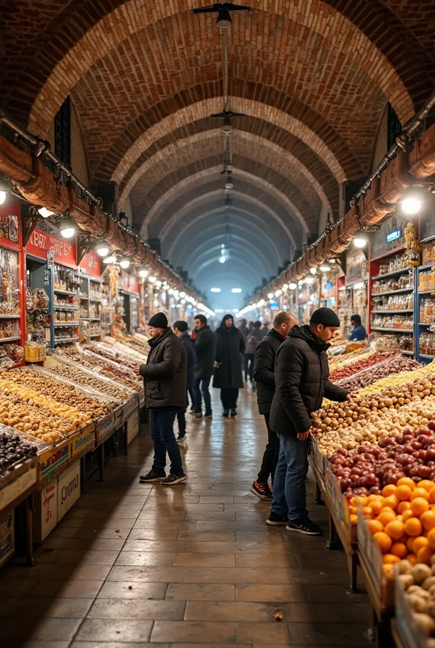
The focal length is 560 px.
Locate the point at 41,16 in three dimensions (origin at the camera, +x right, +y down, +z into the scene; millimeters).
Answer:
(-2158, -3761, 6906)

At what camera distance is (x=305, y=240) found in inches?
688

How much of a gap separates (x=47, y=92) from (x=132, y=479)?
502 centimetres

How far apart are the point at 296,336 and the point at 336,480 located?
1.41m

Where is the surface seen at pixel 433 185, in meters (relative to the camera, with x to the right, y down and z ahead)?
(2.28, -1.46, 5.95)

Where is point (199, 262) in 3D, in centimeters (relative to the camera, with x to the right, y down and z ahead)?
(-132, -448, 4134)

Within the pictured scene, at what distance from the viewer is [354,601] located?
3412 mm

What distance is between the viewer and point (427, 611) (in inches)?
77.2

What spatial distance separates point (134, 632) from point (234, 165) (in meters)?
15.3

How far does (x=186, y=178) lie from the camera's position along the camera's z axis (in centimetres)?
1658

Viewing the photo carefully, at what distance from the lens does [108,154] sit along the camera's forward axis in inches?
434

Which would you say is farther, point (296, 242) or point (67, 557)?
point (296, 242)

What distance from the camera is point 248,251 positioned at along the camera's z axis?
3759 cm

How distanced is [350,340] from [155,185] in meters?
7.65

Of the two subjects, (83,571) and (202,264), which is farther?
(202,264)

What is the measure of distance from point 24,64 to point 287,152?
23.7 ft

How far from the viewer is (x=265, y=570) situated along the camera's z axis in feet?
12.7

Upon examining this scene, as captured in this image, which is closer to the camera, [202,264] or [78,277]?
[78,277]

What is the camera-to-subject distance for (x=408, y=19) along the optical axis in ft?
22.7

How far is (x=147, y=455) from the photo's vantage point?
739 cm

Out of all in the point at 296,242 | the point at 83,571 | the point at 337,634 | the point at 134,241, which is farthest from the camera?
the point at 296,242

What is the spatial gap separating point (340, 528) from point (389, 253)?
6570mm

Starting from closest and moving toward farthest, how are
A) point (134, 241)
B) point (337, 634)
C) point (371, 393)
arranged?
point (337, 634), point (371, 393), point (134, 241)
